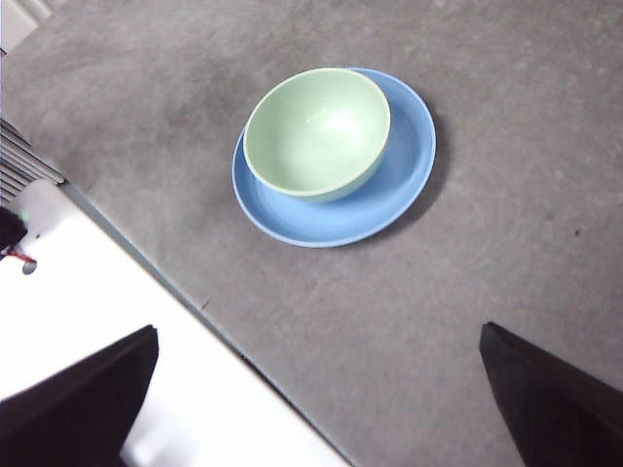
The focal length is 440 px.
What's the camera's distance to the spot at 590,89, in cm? 40.3
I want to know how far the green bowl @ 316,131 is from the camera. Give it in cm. 44.4
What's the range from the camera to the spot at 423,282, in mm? 370
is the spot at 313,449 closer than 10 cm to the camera no
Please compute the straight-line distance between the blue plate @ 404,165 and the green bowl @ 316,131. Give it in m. 0.097
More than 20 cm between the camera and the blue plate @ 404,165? yes
